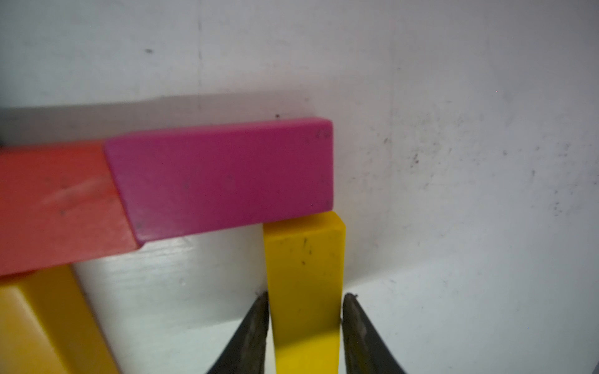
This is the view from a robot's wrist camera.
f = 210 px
How far do you have to raise or lower the gripper, in its own frame, to point straight at the short yellow block at (304, 252)?
a: 41 mm down b: 41 mm up
b
How far do you have to raise or lower the gripper, in its own frame, to point straight at the red block at (55, 203)?
a: 65 mm up b: 65 mm down
a
How far do you have to raise or lower the gripper, in its own frame, to point straight at the magenta block at (223, 174)?
a: 68 mm down b: 68 mm up
b
Please report the distance between the lens and the short yellow block at (304, 252).
a: 100 mm b: 66 mm c: 44 mm d: 29 mm
b
